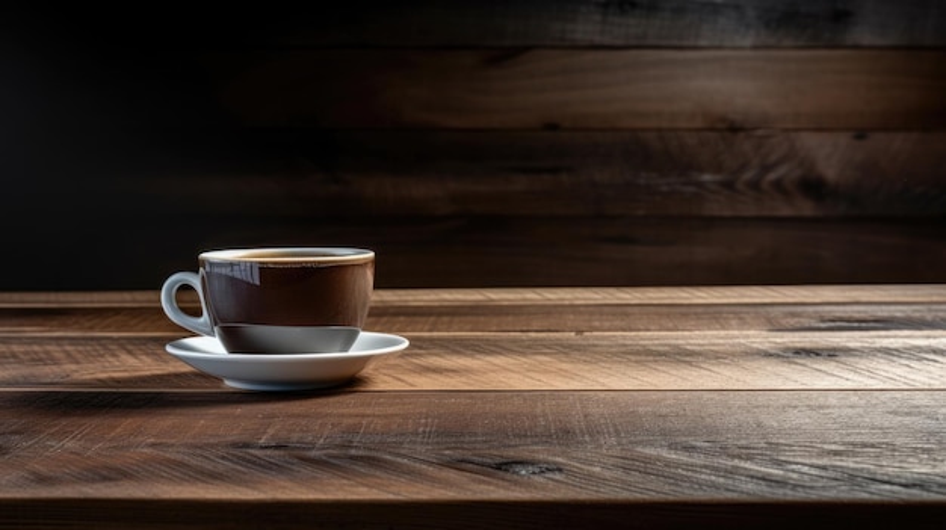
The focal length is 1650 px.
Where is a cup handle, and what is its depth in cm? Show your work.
Location: (177, 311)
Opposite edges: (171, 275), (201, 334)
Apparent span = √((201 − 171)² + (334 − 275)²) = 66 px
Actual span ≈ 4.0 cm
Distance from the camera = focal length × actual span / apparent span = 1650 × 4.0 / 66 = 100.0 cm
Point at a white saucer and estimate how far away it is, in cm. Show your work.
Location: (283, 364)
Opposite edges: (168, 352), (407, 346)
Apparent span = √((407 − 168)² + (352 − 346)²) = 239 px
Actual span ≈ 13.6 cm
Distance from the camera = focal length × actual span / apparent span = 1650 × 13.6 / 239 = 93.9 cm
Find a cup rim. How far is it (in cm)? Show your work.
Location: (289, 254)
Opposite edges: (198, 255), (374, 254)
Apparent span = √((374 − 198)² + (255 − 254)²) = 176 px
Actual span ≈ 10.8 cm
Distance from the camera = focal length × actual span / apparent span = 1650 × 10.8 / 176 = 101.2 cm
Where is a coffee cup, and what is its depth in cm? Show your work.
Location: (277, 298)
Opposite edges: (162, 301), (370, 296)
Apparent span = √((370 − 162)² + (301 − 296)²) = 208 px
Actual span ≈ 12.0 cm
Distance from the camera = focal length × actual span / apparent span = 1650 × 12.0 / 208 = 95.2 cm
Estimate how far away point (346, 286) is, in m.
0.960
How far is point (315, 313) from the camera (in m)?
0.952
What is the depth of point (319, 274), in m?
0.948
